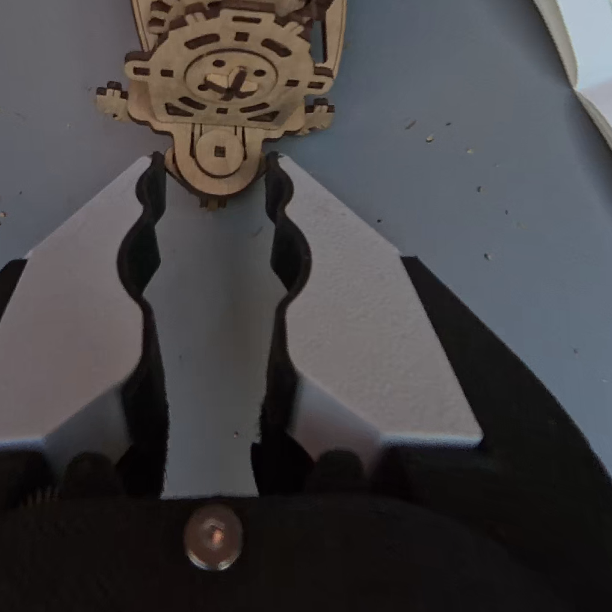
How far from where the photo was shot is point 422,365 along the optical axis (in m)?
0.08

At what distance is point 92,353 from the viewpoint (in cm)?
7.4

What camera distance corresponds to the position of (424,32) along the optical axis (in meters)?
0.16

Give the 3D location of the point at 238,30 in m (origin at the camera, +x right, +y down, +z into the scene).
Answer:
(-0.016, -0.067, 0.106)

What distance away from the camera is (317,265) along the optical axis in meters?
0.09

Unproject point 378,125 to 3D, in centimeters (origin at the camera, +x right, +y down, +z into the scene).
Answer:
(2.5, -6.3, 16.3)

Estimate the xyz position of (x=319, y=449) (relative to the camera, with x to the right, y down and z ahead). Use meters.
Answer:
(0.001, 0.020, 0.080)

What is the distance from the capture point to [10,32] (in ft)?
0.57

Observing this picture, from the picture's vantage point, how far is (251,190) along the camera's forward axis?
0.17 metres

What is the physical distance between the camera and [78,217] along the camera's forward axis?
0.10 m

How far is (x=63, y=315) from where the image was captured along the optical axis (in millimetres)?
78

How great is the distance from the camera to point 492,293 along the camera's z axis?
6.42 inches
